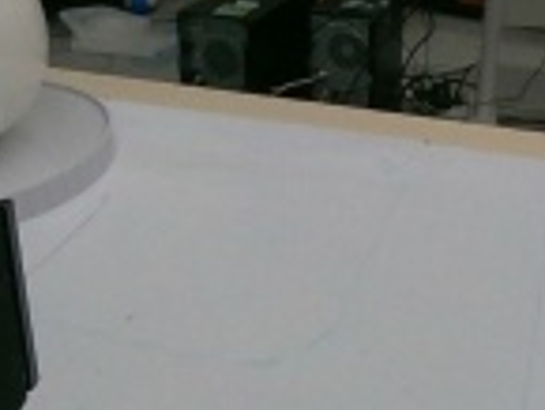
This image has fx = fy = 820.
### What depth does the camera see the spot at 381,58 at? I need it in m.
1.838

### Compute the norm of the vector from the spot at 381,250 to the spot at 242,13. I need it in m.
1.405

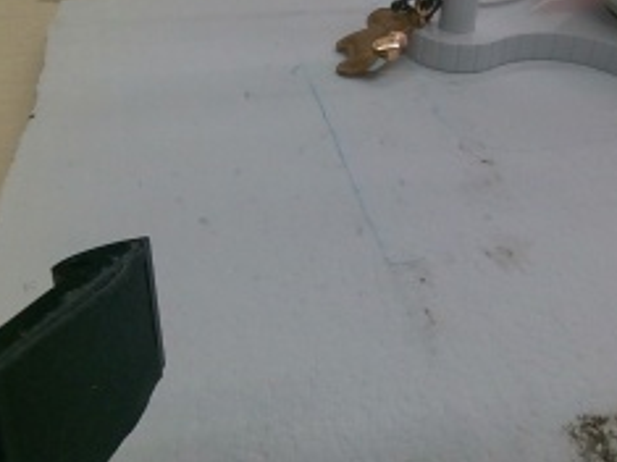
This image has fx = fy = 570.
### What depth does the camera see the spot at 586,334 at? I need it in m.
0.177

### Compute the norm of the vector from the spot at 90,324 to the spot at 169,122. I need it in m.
0.207

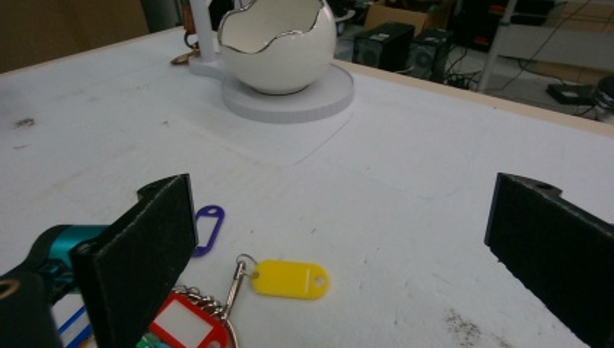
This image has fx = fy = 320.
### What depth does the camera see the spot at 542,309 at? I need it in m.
0.182

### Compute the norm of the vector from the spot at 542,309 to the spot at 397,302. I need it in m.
0.084

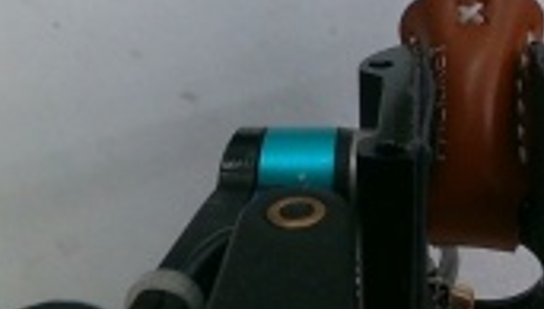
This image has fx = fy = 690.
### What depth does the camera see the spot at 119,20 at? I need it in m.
0.171

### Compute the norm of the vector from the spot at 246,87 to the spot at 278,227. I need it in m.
0.098

